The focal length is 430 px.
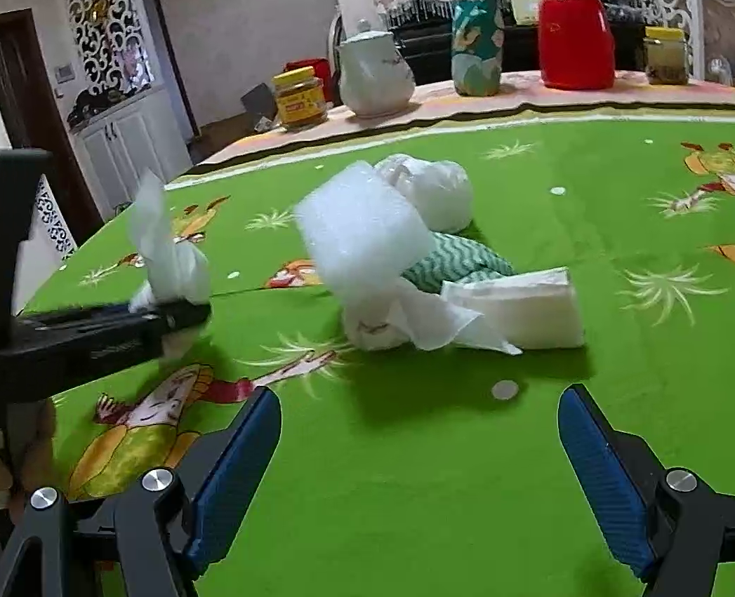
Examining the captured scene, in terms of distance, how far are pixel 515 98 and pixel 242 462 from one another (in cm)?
67.5

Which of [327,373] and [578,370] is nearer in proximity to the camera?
[578,370]

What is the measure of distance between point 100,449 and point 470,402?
0.22 meters

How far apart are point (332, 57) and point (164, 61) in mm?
2163

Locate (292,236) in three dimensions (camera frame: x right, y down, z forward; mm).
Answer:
(-68, -55, 381)

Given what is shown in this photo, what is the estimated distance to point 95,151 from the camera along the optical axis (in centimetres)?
281.5

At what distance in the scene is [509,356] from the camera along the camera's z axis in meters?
0.21

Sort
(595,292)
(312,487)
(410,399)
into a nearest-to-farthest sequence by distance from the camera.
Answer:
(312,487) → (410,399) → (595,292)

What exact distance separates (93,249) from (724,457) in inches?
26.94

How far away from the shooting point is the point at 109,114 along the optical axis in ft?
8.74

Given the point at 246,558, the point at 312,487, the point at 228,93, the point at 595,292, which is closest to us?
the point at 246,558

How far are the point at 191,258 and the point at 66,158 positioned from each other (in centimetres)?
352.5

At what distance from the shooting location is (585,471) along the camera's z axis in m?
0.09

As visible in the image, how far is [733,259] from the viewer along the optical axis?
0.674ft

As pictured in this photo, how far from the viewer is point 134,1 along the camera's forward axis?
2.38 meters

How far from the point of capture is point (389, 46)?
24.64 inches

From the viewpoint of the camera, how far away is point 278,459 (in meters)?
0.19

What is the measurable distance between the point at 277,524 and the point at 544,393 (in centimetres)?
13.2

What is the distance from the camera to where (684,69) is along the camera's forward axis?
1.758 feet

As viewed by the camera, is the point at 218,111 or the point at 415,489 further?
the point at 218,111

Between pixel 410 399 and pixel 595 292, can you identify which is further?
pixel 595 292

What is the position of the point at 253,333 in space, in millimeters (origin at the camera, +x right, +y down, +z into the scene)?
(-74, 23, 275)

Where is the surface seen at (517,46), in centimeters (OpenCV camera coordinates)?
(75.4, -132.4, 188.9)
